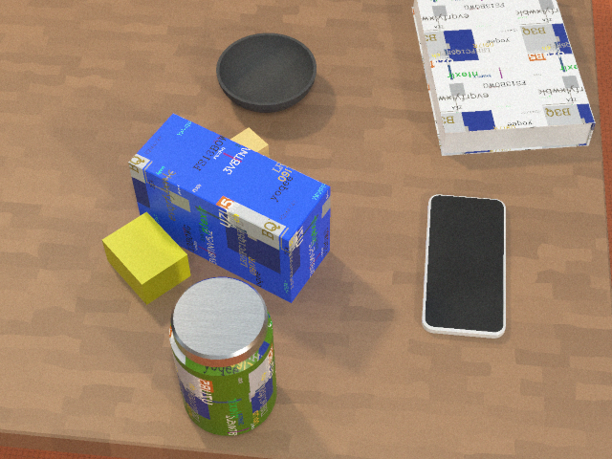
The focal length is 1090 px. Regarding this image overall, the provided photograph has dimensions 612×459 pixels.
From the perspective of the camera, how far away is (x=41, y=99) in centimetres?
105.7

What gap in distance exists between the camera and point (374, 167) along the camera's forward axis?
1.002 m

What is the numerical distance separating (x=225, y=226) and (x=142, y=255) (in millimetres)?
80

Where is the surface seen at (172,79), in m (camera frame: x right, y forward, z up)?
(-0.131, 1.071, 0.147)

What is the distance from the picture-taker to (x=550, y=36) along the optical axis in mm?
1055

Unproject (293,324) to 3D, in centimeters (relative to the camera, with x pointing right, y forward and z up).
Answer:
(-1.1, 90.3, -7.9)

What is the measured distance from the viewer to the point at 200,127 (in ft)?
2.993

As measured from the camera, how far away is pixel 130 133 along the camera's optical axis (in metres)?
1.030

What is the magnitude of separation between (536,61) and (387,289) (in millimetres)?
282

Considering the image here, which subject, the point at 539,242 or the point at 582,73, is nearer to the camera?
the point at 539,242

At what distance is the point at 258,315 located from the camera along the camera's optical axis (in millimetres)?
767

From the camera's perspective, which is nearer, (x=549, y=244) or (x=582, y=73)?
(x=549, y=244)

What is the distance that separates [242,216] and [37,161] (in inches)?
10.14

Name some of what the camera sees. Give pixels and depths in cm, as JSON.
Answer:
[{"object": "bowl", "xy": [266, 72], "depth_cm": 107.0}, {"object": "box", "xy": [233, 206], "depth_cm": 86.3}]

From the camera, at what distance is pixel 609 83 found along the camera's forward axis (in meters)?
2.225

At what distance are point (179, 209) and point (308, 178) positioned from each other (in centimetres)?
11.3

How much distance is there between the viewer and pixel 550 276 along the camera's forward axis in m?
0.929

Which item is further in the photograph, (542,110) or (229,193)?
(542,110)
